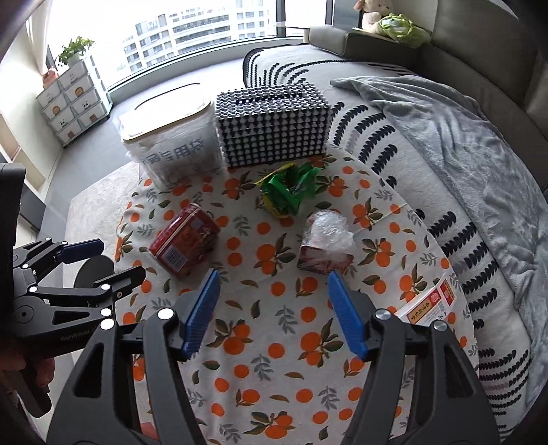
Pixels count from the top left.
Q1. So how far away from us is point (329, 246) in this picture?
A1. 22.4 centimetres from the camera.

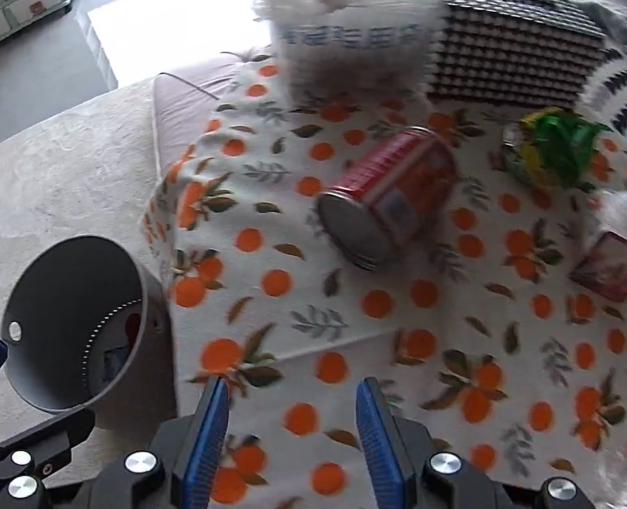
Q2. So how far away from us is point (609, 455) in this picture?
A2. 20.3 centimetres from the camera.

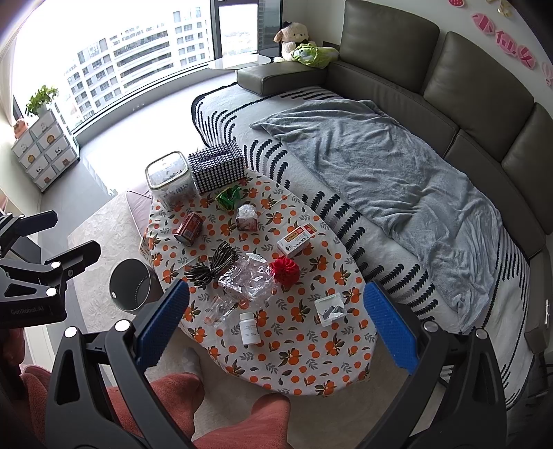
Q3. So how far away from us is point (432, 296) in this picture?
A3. 53.3 centimetres from the camera.

